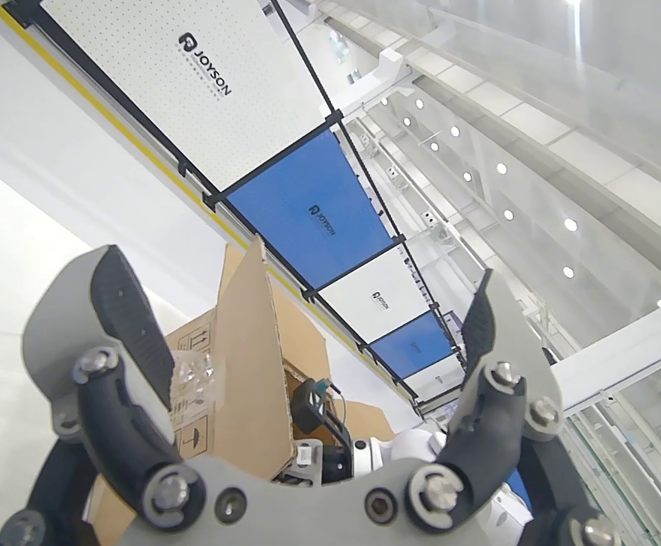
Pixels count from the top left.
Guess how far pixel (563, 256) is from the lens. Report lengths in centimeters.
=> It's about 881.6 cm away.
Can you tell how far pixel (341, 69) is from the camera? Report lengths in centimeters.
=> Approximately 1028.2 cm.
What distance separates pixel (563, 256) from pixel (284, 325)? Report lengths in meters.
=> roughly 10.020 m
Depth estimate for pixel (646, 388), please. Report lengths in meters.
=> About 8.332 m.
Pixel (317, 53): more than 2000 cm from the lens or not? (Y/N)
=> N
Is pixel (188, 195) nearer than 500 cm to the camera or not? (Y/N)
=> Y
